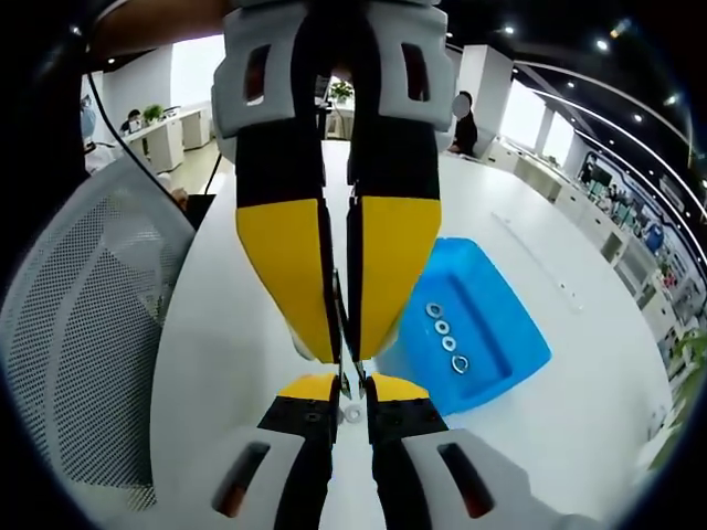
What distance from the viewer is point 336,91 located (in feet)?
7.772

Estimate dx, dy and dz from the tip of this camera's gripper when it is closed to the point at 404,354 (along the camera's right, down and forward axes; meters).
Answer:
(0.040, 0.013, 0.069)

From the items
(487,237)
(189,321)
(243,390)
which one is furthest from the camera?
(487,237)

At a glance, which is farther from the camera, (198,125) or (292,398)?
(198,125)

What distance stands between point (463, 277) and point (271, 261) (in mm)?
259

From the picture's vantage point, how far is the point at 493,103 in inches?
110.62

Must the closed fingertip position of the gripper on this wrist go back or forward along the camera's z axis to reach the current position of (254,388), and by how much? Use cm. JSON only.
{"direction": "forward", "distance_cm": 2.9}

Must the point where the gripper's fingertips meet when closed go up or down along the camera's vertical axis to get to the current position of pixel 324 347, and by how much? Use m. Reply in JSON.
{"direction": "up", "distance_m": 0.040}

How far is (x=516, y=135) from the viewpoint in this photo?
131.82 inches

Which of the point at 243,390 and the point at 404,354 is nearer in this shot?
the point at 243,390

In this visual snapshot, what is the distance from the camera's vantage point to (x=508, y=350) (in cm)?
19.1

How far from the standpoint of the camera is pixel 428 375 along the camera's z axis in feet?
0.508

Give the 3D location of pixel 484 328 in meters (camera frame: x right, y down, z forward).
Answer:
(0.140, 0.063, 0.220)

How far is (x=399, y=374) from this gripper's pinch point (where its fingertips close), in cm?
7.0

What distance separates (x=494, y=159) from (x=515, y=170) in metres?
0.583

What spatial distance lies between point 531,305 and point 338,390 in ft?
1.018

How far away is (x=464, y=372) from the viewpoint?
183 mm

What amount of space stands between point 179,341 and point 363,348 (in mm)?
197

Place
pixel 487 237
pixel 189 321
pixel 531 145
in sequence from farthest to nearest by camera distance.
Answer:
1. pixel 531 145
2. pixel 487 237
3. pixel 189 321

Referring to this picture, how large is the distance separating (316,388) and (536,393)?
0.239 m

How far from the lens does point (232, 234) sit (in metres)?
0.283

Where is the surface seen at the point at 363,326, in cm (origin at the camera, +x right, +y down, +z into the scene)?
(0.3, 1.5, 6.3)

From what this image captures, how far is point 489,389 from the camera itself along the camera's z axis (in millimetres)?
126

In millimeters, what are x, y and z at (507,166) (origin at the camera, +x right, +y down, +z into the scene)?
(2036, -1385, 2405)

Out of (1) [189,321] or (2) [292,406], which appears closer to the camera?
(2) [292,406]

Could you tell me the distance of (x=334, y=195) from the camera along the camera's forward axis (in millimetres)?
393

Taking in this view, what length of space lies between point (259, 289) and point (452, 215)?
1.170 feet
